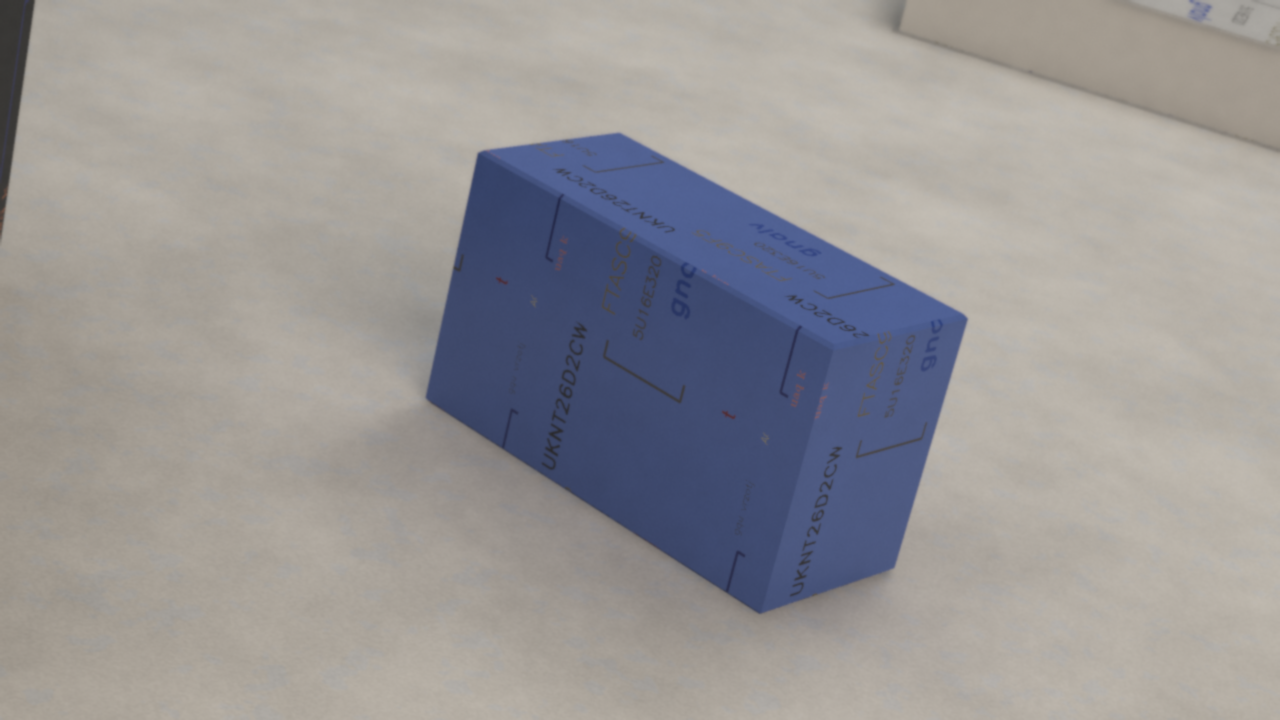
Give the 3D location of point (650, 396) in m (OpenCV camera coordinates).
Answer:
(0.002, 0.007, 0.511)

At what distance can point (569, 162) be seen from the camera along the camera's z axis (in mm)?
536

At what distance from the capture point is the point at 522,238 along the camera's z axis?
52.7cm

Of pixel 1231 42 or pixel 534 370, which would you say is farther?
pixel 1231 42

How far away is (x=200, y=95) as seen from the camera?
688 mm

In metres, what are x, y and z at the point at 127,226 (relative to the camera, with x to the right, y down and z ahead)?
(-0.112, -0.029, 0.601)

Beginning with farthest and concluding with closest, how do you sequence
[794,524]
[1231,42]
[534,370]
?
[1231,42], [534,370], [794,524]

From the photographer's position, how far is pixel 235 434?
52.0 cm

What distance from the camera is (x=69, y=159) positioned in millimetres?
629

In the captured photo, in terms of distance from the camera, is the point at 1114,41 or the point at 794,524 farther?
the point at 1114,41

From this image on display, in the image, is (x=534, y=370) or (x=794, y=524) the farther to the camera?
(x=534, y=370)

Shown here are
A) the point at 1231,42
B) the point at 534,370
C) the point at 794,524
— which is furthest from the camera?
the point at 1231,42

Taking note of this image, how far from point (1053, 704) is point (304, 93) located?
0.297 m

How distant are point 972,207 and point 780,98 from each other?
0.080 metres

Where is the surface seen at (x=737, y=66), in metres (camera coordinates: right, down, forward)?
(0.029, -0.087, 0.816)

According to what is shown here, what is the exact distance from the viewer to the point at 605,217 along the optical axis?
51.2 centimetres

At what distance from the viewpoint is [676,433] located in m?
0.507

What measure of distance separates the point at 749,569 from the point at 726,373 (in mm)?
36

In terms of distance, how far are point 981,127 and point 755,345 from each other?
0.341 metres

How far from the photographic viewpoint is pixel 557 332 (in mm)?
524

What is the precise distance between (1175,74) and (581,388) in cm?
40.1

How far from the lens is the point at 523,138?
2.341 feet

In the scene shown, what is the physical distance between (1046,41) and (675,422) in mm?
406
